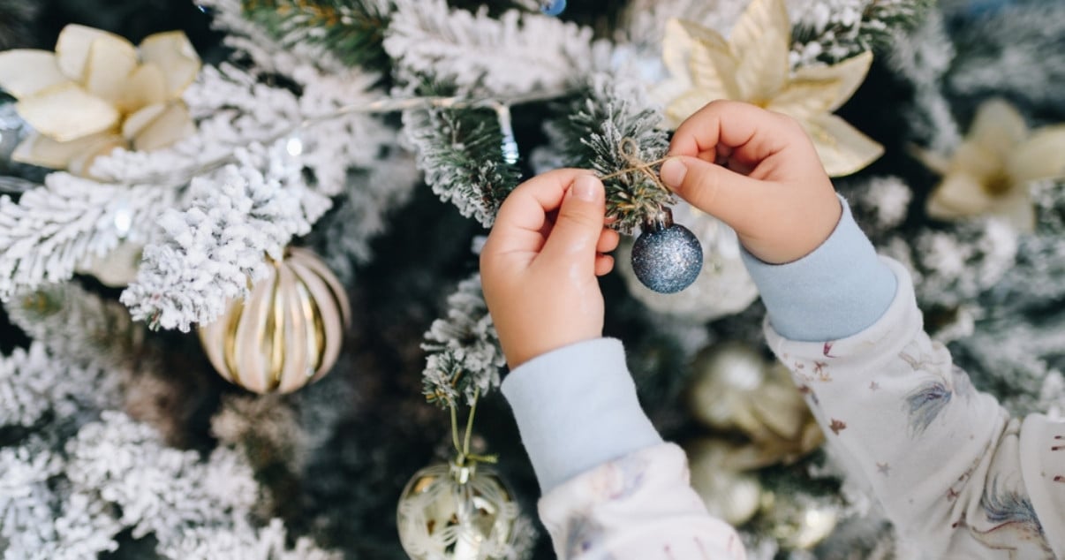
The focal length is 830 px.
Q1. Along the viewing direction, how far away is the light blue sleeve cuff at (577, 409), in metres?
A1. 0.385 metres.

Q2. will need to grip the light blue sleeve cuff at (577, 409), how wide is it
I need it in metres.
A2. 0.062 metres.

Q3. To pick up the silver glitter ball ornament at (667, 254), how wide is it across, in metres?
A3. 0.031 metres.

Q4. Is the gold glass ball ornament at (281, 327)'s width bigger than 0.05 metres? (Y/N)
A4. Y.

